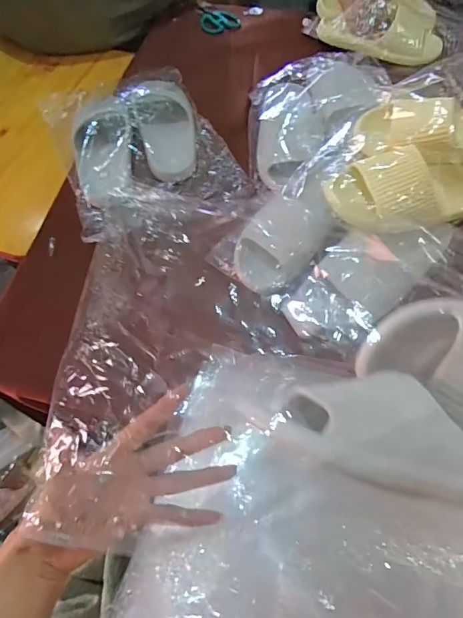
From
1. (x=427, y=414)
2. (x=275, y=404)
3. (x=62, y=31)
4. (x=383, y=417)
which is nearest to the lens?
(x=427, y=414)

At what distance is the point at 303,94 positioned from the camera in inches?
29.47

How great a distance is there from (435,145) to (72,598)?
83.0cm

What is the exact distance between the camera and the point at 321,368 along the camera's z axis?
52.8 centimetres

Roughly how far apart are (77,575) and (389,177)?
731mm

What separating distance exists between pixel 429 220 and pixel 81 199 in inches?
20.50

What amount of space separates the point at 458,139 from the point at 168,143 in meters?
0.46

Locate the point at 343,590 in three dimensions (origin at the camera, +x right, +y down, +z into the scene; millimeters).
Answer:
(108, 270, 418)

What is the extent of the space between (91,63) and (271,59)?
472mm

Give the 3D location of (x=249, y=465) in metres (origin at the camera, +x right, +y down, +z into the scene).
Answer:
(0.020, 0.177, 0.491)

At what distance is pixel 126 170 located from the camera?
0.70 metres

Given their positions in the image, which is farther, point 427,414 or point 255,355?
point 255,355

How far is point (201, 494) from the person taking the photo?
1.493ft

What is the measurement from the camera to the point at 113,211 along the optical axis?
663mm

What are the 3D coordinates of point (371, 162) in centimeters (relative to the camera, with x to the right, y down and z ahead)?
(19.8, -20.6, 61.2)

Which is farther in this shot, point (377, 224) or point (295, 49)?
point (295, 49)

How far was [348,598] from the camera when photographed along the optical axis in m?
0.41

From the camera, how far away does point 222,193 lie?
71.7cm

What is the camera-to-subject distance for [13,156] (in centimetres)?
88.1

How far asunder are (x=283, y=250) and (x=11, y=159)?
0.62 metres

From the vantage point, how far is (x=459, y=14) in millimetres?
916

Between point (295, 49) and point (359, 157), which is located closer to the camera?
point (359, 157)

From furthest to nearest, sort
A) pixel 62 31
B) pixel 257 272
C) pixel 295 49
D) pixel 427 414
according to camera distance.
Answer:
pixel 62 31, pixel 295 49, pixel 257 272, pixel 427 414
